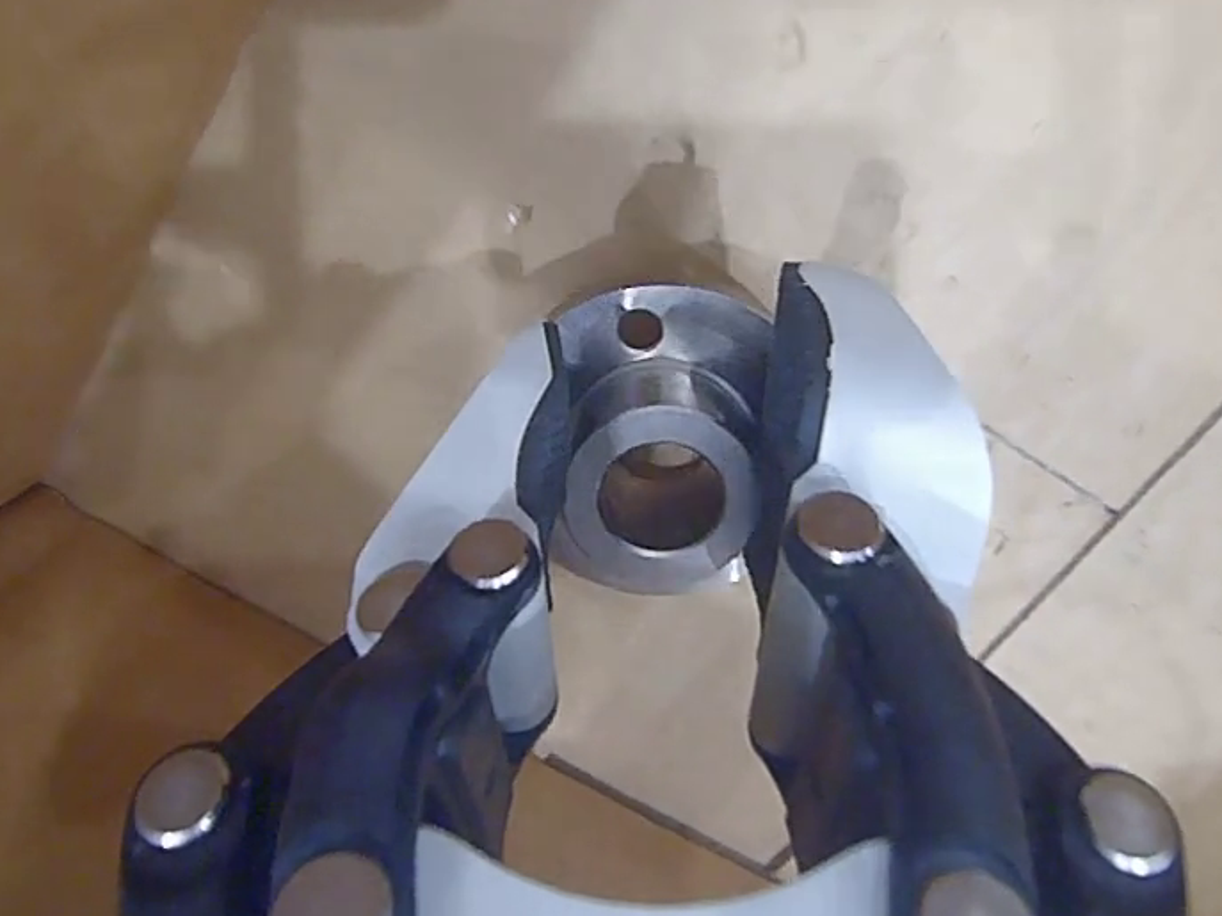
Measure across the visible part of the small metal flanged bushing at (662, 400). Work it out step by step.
Real size ≈ 4.8 cm
Edges: (662, 287), (662, 593)
Size in pixels = 593 - 287 = 306 px
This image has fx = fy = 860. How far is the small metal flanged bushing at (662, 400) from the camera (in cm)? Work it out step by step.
Distance = focal length × real size / size in pixels = 860 × 4.8 / 306 = 13.5 cm
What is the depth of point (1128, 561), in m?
0.163
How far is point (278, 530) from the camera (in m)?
0.165
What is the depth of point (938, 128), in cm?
13.9
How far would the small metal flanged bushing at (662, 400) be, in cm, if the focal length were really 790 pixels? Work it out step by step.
Distance = focal length × real size / size in pixels = 790 × 4.8 / 306 = 12.4 cm
